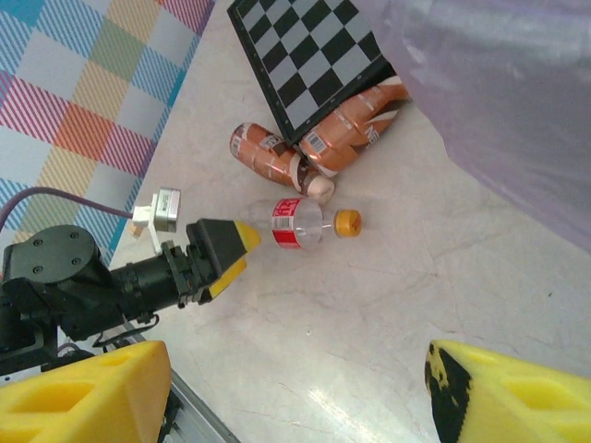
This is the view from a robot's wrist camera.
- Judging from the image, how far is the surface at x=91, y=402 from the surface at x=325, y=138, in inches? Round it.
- The distance from the surface at x=91, y=402 to the surface at x=325, y=138 is 15 inches.
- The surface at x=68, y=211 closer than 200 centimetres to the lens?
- yes
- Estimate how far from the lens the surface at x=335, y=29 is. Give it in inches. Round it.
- From the viewpoint of this photo, the surface at x=335, y=29 is 18 inches away.
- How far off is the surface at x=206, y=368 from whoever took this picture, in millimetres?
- The surface at x=206, y=368 lies at roughly 510 millimetres from the camera.
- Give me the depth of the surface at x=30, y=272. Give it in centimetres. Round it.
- The camera is separated from the surface at x=30, y=272 by 29 centimetres.
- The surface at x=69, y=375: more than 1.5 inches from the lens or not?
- yes
